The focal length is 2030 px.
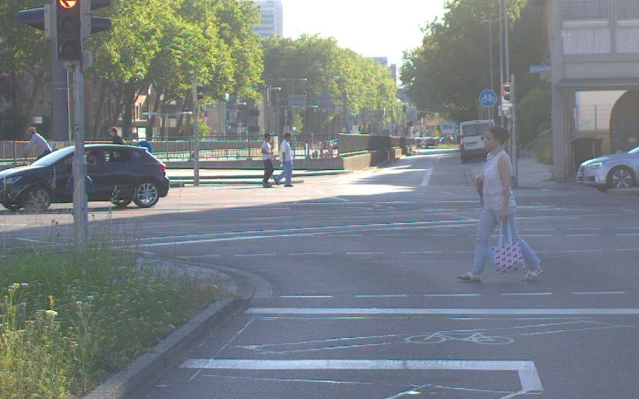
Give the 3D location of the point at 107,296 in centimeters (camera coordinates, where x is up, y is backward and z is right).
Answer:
(-70, -1483, -154)

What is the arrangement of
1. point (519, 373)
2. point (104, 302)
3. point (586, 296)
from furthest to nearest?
point (586, 296) → point (104, 302) → point (519, 373)

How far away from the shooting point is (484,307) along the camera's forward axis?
17.9 metres

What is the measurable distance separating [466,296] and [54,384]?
8.77 m

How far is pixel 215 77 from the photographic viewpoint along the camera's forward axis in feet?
210

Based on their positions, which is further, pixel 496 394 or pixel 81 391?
pixel 496 394

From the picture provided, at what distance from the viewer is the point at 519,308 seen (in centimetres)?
1779

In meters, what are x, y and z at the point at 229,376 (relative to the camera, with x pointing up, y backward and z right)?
(-1.12, -12.87, -0.57)

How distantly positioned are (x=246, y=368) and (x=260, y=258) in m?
11.7

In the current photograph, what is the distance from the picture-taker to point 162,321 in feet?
46.7

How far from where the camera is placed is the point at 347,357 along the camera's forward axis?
14.0 m

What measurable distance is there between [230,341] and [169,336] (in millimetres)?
1260

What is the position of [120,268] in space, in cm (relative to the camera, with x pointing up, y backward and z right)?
(-54, -1600, -157)

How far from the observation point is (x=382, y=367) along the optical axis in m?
13.4

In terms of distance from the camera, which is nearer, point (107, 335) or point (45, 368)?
point (45, 368)

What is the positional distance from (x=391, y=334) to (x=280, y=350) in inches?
54.8

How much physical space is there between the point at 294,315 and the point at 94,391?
6013 mm

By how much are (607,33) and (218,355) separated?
52676 millimetres

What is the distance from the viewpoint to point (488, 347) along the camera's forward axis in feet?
47.8

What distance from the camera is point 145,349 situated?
12.7 metres

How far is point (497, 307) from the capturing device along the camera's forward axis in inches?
706

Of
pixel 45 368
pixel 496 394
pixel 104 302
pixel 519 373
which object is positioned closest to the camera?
pixel 45 368

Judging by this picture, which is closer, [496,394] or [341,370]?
[496,394]
